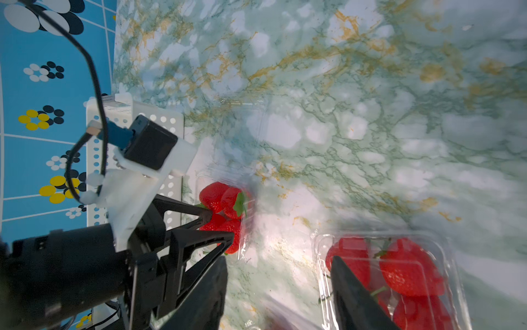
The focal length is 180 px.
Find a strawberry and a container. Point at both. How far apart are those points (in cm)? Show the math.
Strawberry: pixel (410, 273), depth ~ 13.7 cm
Container: pixel (449, 318), depth ~ 13.5 cm
Offset in the image plane ~ 4.0 cm
Depth offset = 13.7 - 13.5 = 0.2 cm
Distance = sqrt(offset in the image plane**2 + depth offset**2) = sqrt(4.0**2 + 0.2**2) = 4.0 cm
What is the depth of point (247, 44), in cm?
25.0
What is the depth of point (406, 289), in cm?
13.9
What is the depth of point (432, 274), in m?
0.132
